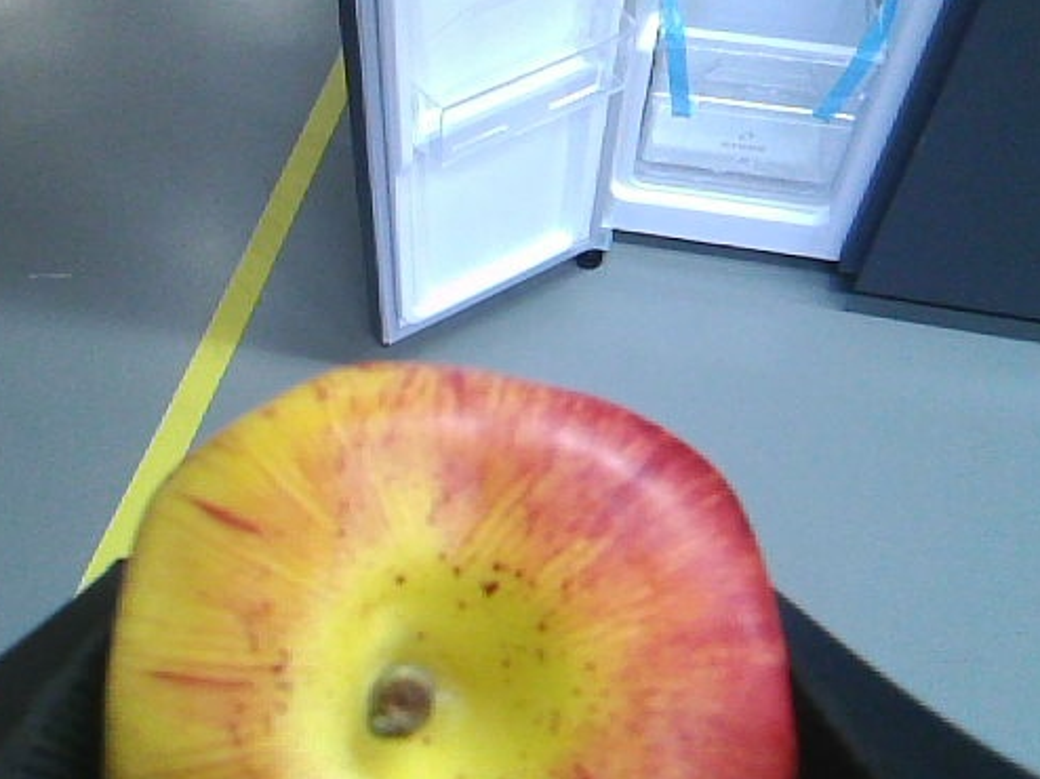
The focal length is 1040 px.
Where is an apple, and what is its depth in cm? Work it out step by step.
Position in the image: (443, 645)
Edges: (114, 640), (784, 640)
Size in pixels = 784 - 114 = 670 px
True size: about 5.9 cm
Depth = focal length * true size / size in pixels = 1040 * 5.9 / 670 = 9.2 cm
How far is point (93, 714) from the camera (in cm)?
8.9
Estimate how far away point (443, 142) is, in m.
1.20
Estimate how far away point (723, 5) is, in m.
1.71
